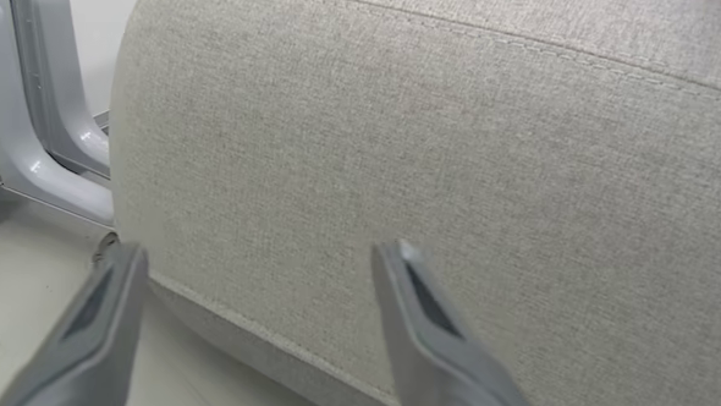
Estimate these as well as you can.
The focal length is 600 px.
the spot at pixel 566,97 camera distance - 0.263 m
the grey post at pixel 28,36 camera distance - 0.560 m
the spot at pixel 289,243 camera distance - 0.342 m
the spot at pixel 236,129 camera distance - 0.327 m
